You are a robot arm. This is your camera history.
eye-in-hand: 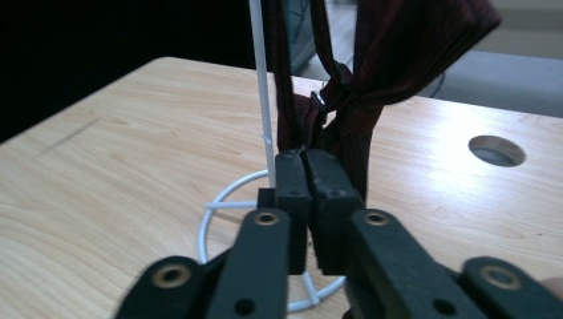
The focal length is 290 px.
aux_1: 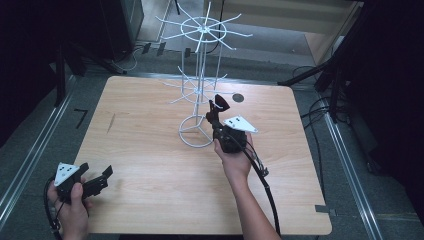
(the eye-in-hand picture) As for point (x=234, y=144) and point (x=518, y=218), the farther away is point (x=234, y=144).
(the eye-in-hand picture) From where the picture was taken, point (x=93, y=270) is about 8.9 inches away.
